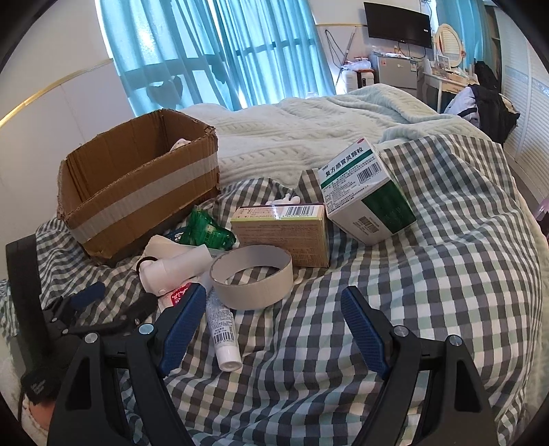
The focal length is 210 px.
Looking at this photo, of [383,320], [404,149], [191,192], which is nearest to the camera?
[383,320]

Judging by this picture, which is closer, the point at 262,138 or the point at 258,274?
the point at 258,274

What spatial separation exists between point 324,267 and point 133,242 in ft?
0.94

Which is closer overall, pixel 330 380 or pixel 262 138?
pixel 330 380

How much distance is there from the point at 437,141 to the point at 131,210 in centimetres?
45.4

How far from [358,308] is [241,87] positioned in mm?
2499

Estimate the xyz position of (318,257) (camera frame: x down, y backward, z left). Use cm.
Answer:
(3.1, -23.2, -5.0)

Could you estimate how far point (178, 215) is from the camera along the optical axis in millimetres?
342

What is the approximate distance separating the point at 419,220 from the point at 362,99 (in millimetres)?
564

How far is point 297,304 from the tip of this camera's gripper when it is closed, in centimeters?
6.6

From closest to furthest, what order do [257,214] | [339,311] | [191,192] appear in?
[339,311] < [257,214] < [191,192]

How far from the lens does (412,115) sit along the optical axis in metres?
0.38

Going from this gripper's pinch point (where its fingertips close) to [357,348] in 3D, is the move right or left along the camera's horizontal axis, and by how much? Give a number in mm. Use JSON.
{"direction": "right", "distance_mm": 54}

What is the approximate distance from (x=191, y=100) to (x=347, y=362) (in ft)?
5.46

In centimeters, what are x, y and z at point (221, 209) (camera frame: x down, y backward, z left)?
(-3.3, -32.9, 8.3)

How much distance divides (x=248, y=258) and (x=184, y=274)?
0.08m

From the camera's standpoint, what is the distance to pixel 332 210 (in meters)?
0.20

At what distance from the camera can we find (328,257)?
9.60 inches

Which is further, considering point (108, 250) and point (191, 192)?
point (191, 192)

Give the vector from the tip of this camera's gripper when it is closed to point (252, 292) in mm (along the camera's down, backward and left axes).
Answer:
(19, -51, 20)

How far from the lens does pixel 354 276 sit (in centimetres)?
17.6

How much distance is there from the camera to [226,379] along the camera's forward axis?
152mm

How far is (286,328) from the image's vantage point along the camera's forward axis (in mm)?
167

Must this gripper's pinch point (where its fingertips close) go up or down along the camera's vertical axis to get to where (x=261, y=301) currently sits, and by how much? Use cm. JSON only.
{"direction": "down", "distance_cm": 2.8}

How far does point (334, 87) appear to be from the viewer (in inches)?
69.05

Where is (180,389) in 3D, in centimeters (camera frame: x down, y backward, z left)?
(14.7, -13.9, 8.6)

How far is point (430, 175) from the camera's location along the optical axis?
23.1cm
